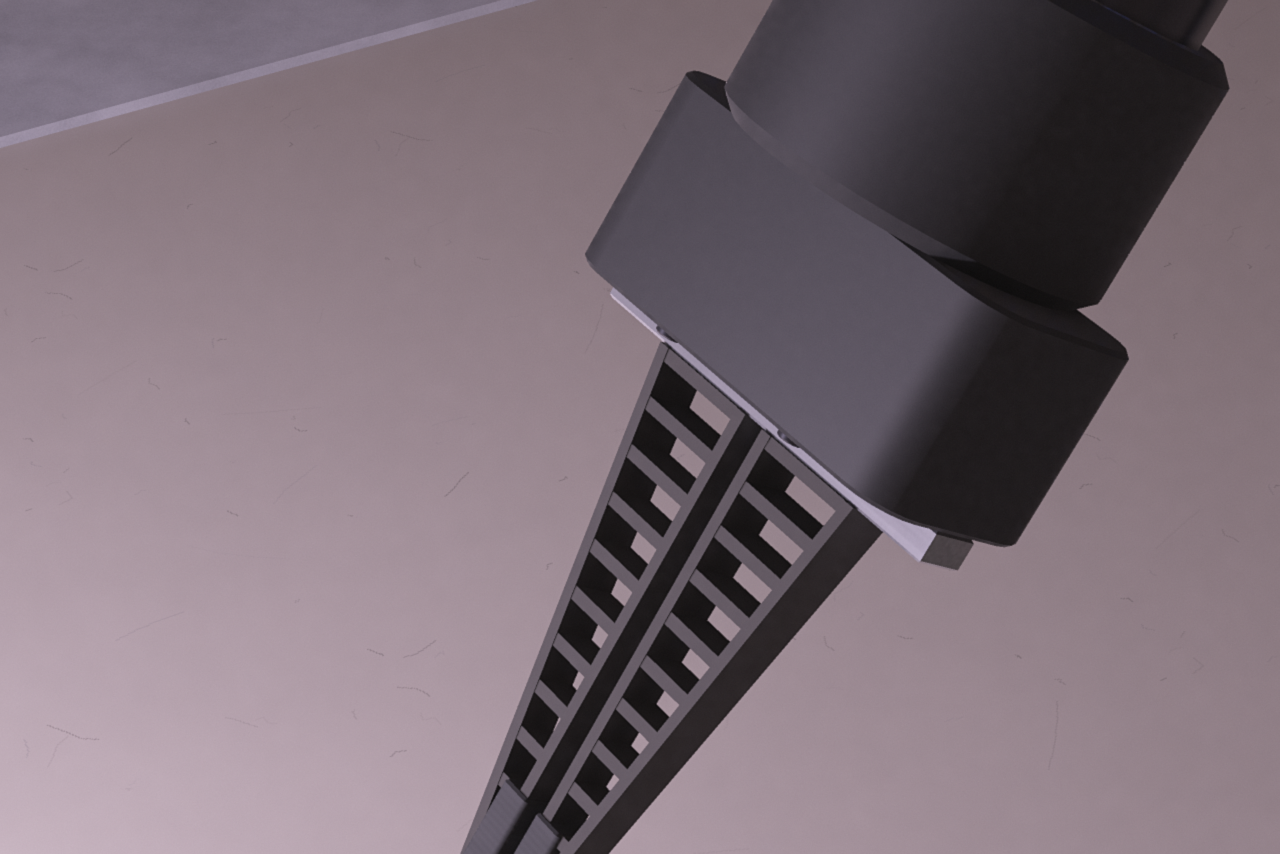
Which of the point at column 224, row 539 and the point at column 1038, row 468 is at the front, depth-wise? point at column 1038, row 468
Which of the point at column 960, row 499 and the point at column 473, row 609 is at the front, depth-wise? point at column 960, row 499
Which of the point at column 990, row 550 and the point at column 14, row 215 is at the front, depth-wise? point at column 990, row 550
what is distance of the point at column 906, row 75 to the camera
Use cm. 48.8
